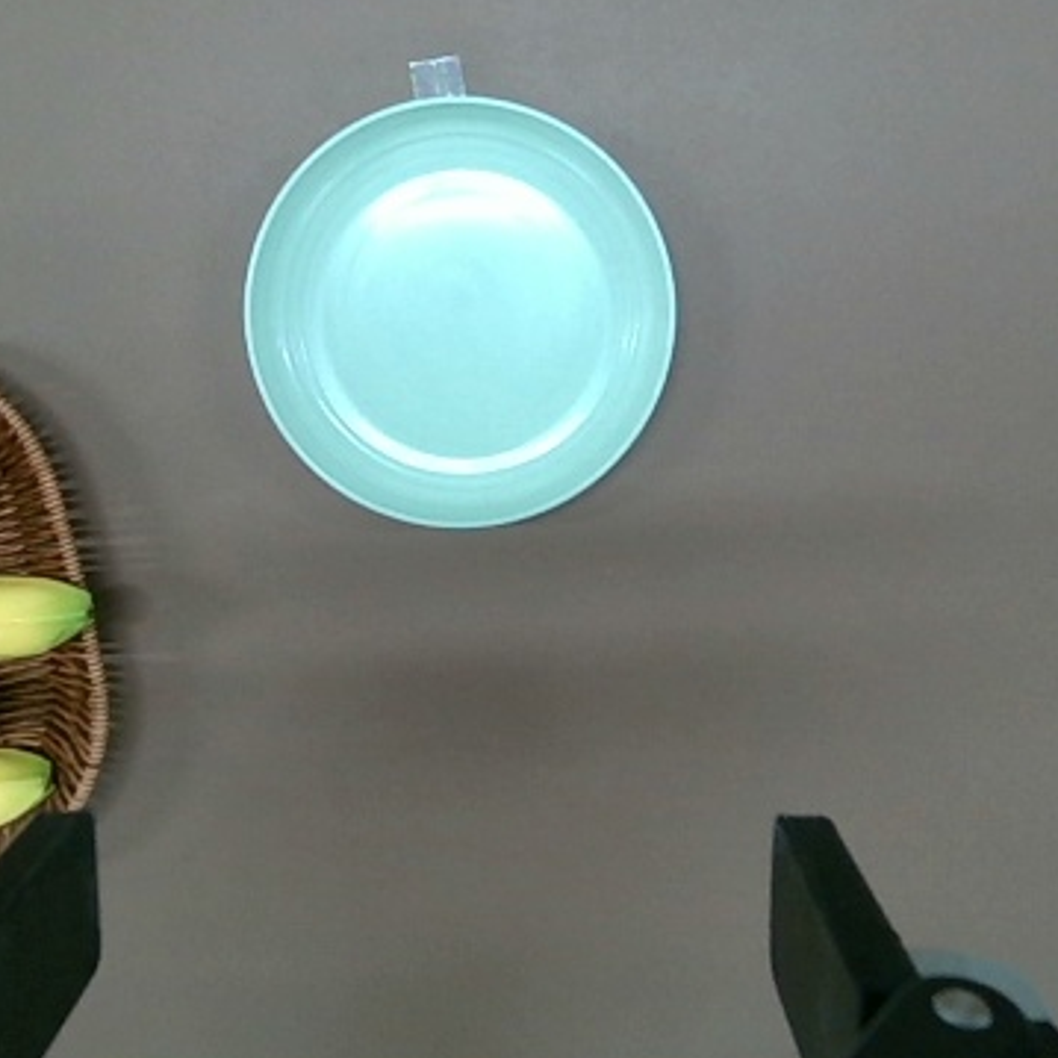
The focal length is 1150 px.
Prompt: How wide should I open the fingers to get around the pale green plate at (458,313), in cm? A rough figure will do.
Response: 20 cm

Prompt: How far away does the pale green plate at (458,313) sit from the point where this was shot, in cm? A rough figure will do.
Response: 54 cm

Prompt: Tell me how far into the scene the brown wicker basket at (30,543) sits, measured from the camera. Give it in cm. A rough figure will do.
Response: 55 cm

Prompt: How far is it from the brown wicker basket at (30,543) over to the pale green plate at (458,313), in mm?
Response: 235 mm

